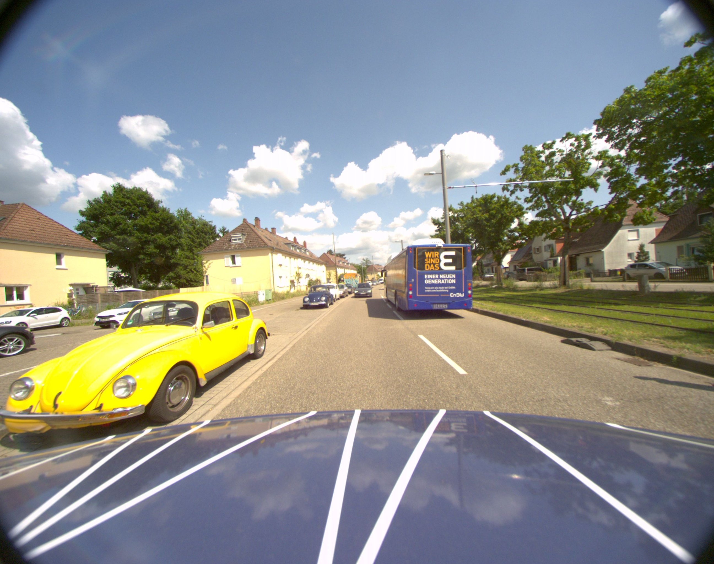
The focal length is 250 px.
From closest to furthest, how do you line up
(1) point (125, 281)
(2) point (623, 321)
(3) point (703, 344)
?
(3) point (703, 344)
(2) point (623, 321)
(1) point (125, 281)

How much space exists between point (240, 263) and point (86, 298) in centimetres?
1343

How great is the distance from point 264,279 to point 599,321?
2964 centimetres

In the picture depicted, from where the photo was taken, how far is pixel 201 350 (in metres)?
3.62

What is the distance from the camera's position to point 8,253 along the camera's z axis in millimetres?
18938

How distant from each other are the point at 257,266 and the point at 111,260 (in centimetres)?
1641

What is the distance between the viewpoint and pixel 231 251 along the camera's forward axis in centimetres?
3070

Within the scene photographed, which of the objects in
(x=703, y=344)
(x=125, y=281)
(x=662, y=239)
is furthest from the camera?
(x=125, y=281)

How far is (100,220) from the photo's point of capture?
2868 cm

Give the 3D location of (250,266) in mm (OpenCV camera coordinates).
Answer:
(-13256, -2210, 30713)

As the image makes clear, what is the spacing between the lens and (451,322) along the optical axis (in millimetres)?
9773

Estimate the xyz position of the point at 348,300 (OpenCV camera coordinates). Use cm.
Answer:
(-88, 142, 2331)

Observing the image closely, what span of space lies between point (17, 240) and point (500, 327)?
110 feet

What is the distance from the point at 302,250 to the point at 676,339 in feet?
145

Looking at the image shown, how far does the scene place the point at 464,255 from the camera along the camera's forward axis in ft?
28.5

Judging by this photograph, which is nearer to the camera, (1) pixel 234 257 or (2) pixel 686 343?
(2) pixel 686 343

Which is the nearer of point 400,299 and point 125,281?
point 400,299

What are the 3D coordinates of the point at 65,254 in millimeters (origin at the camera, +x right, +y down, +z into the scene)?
(-26342, -2777, 22588)

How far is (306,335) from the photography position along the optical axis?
830 centimetres

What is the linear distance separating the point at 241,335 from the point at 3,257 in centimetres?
2811

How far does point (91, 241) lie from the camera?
87.8 ft

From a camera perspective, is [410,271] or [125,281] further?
[125,281]

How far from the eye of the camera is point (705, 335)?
5950 mm
